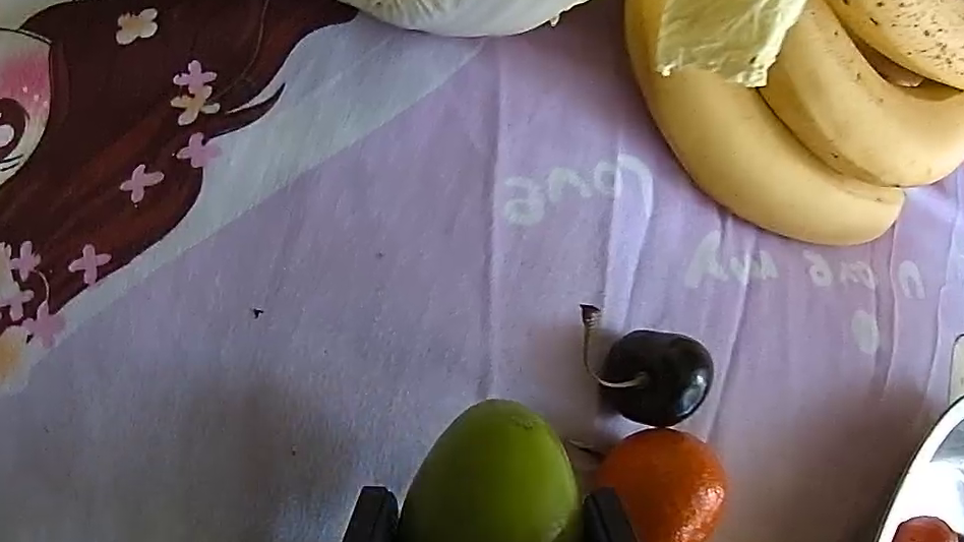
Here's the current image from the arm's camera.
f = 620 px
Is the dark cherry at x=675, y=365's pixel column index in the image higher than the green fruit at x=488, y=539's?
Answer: yes
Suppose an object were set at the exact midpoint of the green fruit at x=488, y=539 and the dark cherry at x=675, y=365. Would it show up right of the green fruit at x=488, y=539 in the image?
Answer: yes
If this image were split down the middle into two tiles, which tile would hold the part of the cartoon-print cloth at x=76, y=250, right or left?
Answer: left
